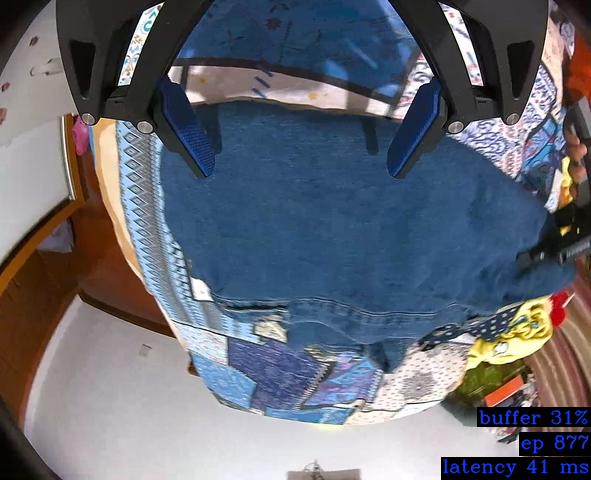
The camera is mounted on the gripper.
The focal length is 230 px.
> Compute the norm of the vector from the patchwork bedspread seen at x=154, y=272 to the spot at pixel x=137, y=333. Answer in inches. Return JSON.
{"result_in": 59.9}
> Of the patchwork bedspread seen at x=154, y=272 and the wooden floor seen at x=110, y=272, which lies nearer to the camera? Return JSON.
{"result": "patchwork bedspread"}
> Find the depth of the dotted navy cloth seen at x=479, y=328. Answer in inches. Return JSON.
{"result_in": 14.4}
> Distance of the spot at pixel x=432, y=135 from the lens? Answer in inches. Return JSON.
{"result_in": 2.8}
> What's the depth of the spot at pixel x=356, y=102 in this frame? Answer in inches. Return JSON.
{"result_in": 5.9}
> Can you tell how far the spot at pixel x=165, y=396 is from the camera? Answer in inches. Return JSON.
{"result_in": 37.5}
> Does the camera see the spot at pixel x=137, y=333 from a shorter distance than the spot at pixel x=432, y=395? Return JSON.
{"result": false}
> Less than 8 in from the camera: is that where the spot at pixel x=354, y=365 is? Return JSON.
{"result": false}
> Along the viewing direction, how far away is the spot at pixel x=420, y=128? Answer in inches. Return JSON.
{"result_in": 2.9}
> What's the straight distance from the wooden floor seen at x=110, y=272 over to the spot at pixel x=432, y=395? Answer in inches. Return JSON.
{"result_in": 70.0}
